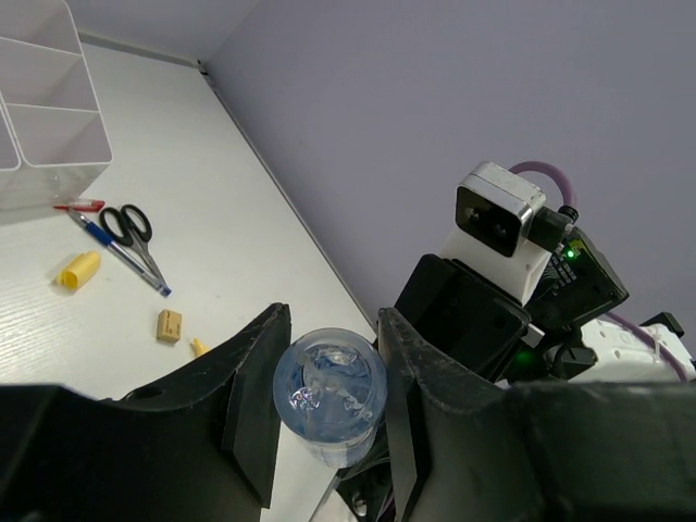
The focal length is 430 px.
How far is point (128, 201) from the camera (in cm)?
52.2
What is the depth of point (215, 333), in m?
0.52
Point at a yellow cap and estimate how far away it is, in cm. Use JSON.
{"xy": [78, 272], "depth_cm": 40.3}
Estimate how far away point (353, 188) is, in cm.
84.1
